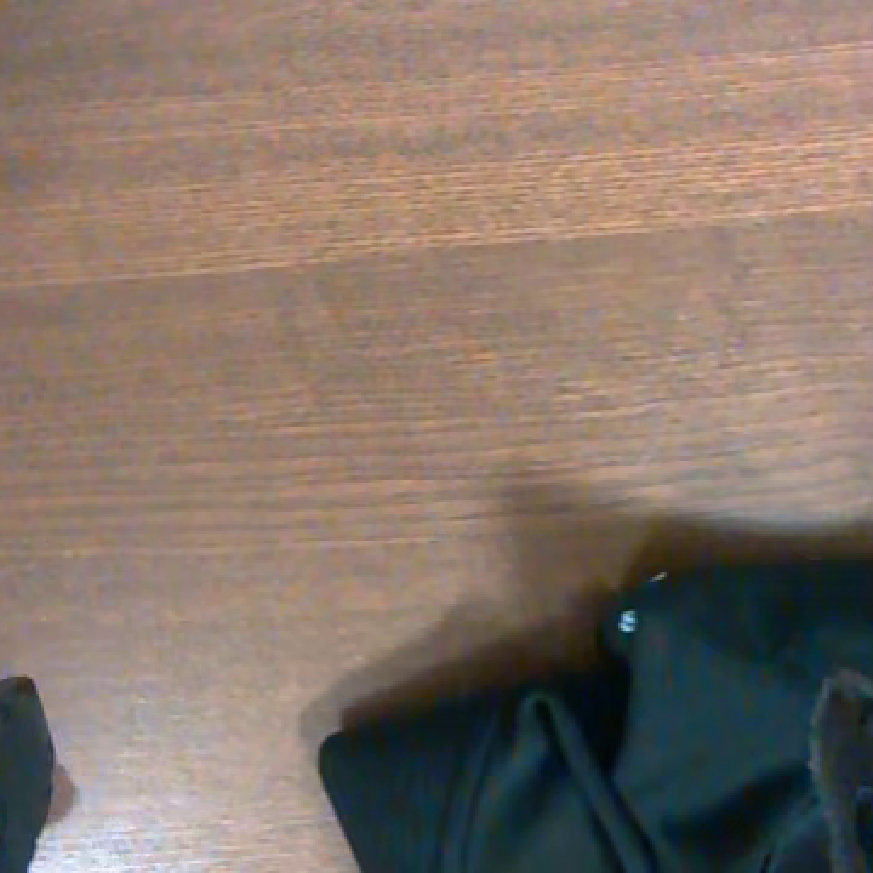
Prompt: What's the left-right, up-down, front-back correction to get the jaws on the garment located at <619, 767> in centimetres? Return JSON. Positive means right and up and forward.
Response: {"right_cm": 6.2, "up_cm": -14.2, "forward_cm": 11.6}

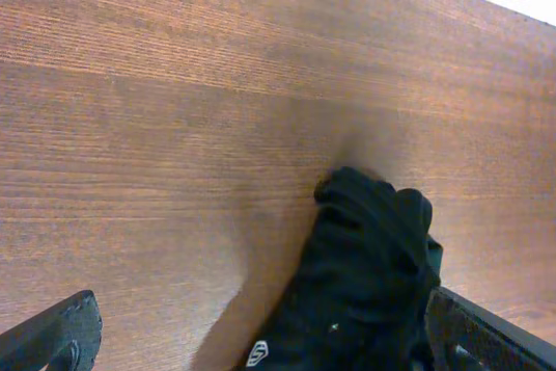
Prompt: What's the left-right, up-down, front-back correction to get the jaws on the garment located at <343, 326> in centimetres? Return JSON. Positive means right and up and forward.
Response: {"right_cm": 7.0, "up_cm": -16.8, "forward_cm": 14.2}

